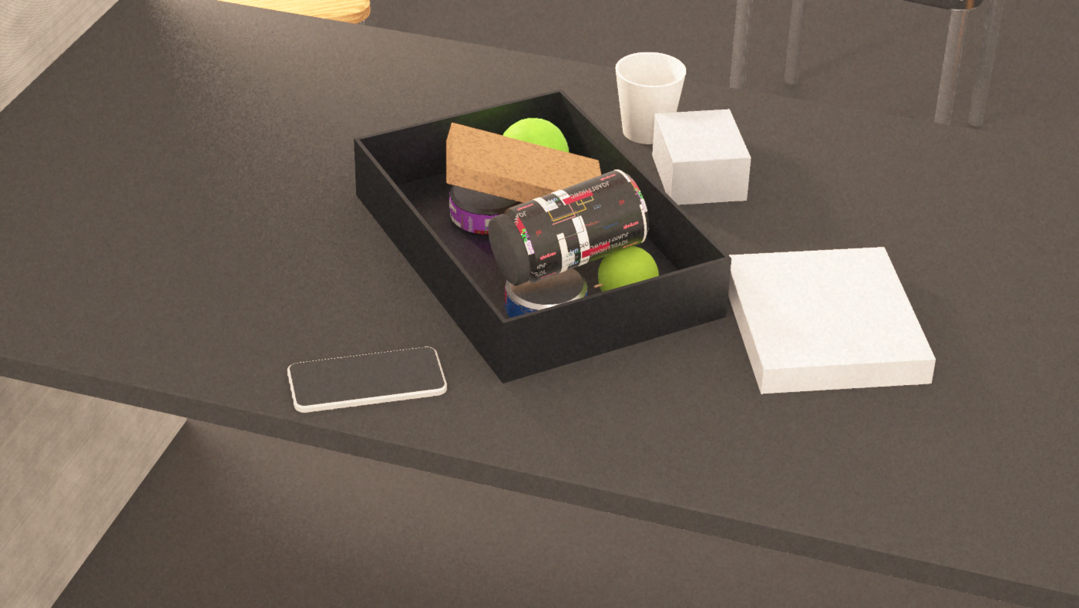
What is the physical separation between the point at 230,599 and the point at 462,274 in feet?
3.202

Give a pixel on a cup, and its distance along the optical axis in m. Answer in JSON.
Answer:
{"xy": [647, 92], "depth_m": 2.281}

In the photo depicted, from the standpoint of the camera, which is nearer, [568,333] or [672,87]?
[568,333]

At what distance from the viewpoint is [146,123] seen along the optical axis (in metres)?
2.350

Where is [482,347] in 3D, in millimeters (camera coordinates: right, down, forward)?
(-57, 44, 1987)

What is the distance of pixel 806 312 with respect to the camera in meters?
2.014

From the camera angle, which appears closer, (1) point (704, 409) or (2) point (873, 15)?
(1) point (704, 409)

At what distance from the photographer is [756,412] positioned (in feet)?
6.341

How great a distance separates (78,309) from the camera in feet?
6.716

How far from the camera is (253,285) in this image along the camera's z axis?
208.9 centimetres

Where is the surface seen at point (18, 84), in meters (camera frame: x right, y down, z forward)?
(-0.634, -0.267, 2.395)

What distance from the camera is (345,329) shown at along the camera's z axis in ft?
6.657

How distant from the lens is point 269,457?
302.7 centimetres

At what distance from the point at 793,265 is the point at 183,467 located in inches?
49.67

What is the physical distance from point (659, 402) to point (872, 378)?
216 mm

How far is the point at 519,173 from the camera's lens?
2078 millimetres

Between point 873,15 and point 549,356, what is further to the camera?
point 873,15

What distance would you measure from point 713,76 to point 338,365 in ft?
7.159

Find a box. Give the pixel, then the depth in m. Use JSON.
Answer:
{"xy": [700, 157], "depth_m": 2.204}
